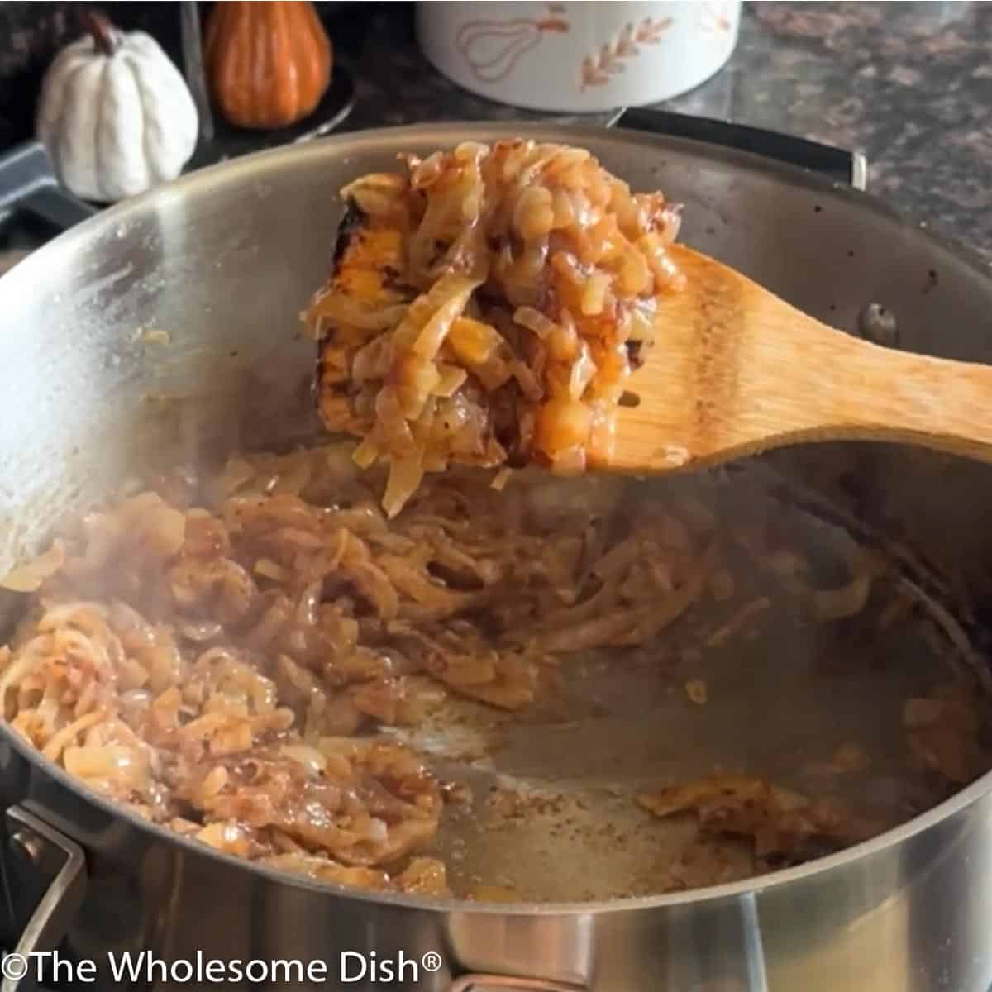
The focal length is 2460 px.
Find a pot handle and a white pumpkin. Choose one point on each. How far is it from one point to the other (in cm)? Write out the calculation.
Pot handle: at (752, 143), depth ≈ 99.8 cm
White pumpkin: at (115, 114), depth ≈ 103.7 cm
Gap in the image plane ≈ 26.5 cm
Depth gap = 103.7 - 99.8 = 3.9 cm
Distance = √(gap in the image plane² + depth gap²) = √(26.5² + 3.9²) = 26.8 cm
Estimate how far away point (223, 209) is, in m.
0.987
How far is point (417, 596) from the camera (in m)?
1.023
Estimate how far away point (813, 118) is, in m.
1.164
